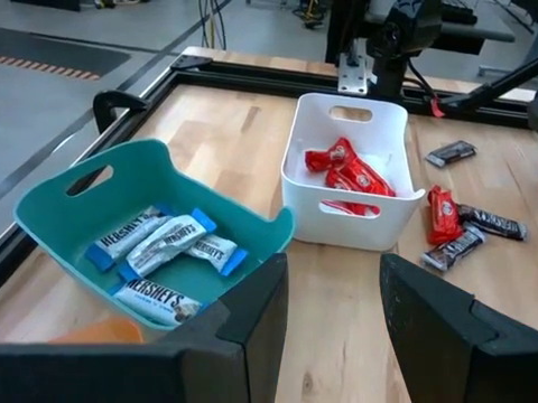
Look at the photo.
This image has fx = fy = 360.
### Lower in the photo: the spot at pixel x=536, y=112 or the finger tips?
the finger tips

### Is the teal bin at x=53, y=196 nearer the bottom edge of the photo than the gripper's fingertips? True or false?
false

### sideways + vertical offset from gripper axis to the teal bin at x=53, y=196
left by 22.5 cm, then down by 4.4 cm

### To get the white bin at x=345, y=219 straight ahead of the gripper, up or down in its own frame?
down

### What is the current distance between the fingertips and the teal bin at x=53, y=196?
30.2 cm

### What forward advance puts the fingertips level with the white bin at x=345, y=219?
22.8 cm

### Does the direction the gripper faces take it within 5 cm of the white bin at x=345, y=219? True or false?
false

